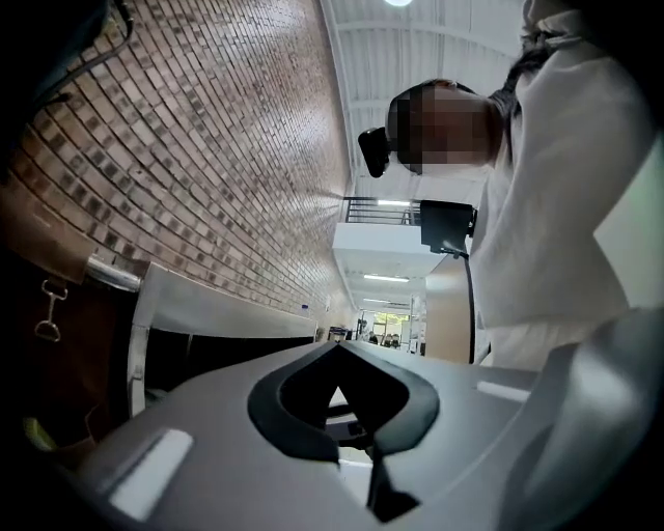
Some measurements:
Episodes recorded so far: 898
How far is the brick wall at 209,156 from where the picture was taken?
I'd say 1.8 feet.
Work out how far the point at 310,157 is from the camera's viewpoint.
Around 5.2 feet.
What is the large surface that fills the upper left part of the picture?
It is a wall made of bricks.
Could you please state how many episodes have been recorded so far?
A total of 898 episodes have been recorded so far.
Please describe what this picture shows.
The picture shows a fisheye view over a grey gripper inside a large indoor space, with a brick wall on the left and a person in a light-coloured top, whose face is pixelated, on the right.
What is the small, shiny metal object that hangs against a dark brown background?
A metal clip
